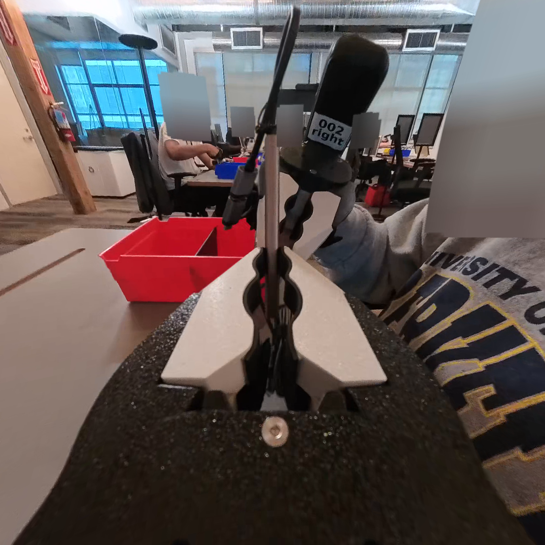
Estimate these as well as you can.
Input: Check which of the surface at [47, 93] and the surface at [115, 378] is farther from the camera.
Output: The surface at [47, 93].
Input: So which is further, the surface at [289, 44] or the surface at [20, 334]?
Output: The surface at [20, 334].
Input: quick q: the surface at [209, 167] under 370 centimeters from the cam? True or false?
Output: True.
Input: What depth does the camera see the surface at [94, 20] at (cm)?
Output: 340 centimeters.
Input: Give me the depth of the surface at [268, 383]. Answer in cm.
Output: 16 centimeters.
Input: Could you tell me how far apart the surface at [47, 93] and the surface at [289, 44] really are (cm)?
Output: 404 centimeters.
